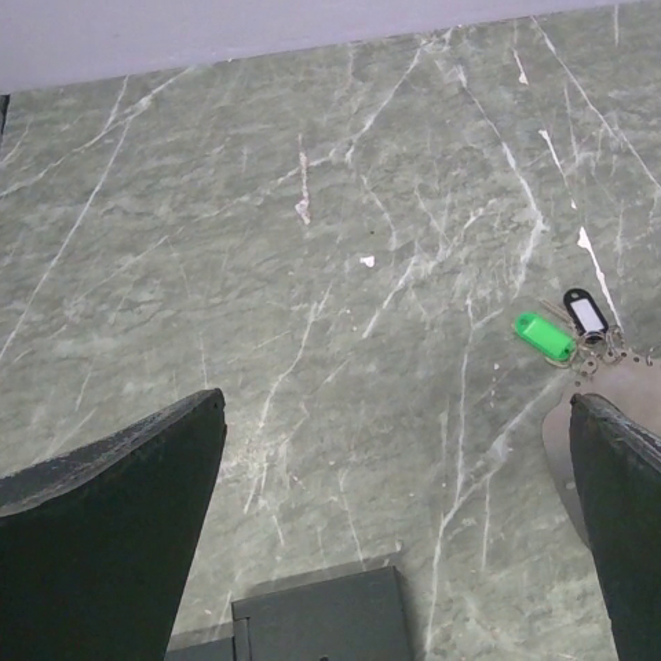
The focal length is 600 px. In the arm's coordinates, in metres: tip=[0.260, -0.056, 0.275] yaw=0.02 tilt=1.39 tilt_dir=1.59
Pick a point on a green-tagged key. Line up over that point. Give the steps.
Green-tagged key: at (536, 329)
Spot straight below the gripper: (414, 559)
Error right in the image ≈ 0.089 m
Error up in the image ≈ 0.161 m
Image right, in the arm's axes = (cos(yaw), sin(yaw)) = (cos(0.02), sin(0.02)) = (1.000, 0.020)
Image up, in the arm's axes = (-sin(yaw), cos(yaw)) = (-0.020, 1.000)
Move = error right · image right + error up · image up = 0.089 · (1.000, 0.020) + 0.161 · (-0.020, 1.000) = (0.086, 0.163) m
New position = tip + move = (0.260, -0.056) + (0.086, 0.163) = (0.346, 0.107) m
Distance to move = √(0.086² + 0.163²) = 0.184 m
Lined up already (within 0.02 m)? 0.184 ≥ 0.02, so no
